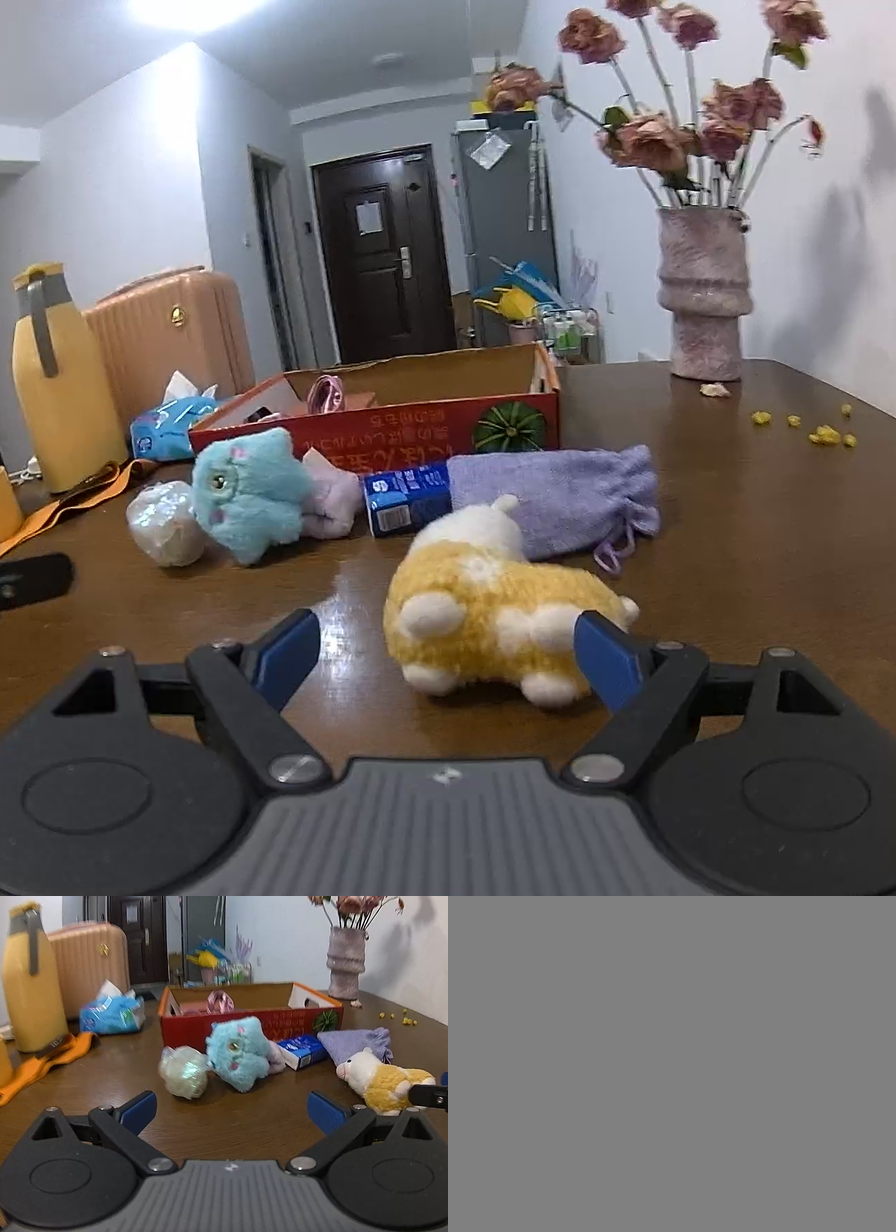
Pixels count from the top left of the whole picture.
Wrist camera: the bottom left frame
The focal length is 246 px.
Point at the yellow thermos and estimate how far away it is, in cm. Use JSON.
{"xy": [31, 985], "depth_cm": 34.8}
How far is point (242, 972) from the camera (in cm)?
217.8
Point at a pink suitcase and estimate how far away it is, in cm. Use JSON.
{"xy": [90, 958], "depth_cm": 50.1}
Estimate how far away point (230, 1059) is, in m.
0.286
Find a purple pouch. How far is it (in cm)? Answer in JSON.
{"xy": [355, 1042], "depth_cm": 35.1}
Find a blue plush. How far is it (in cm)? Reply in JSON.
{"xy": [237, 1052], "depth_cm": 29.0}
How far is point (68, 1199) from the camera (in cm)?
3.7
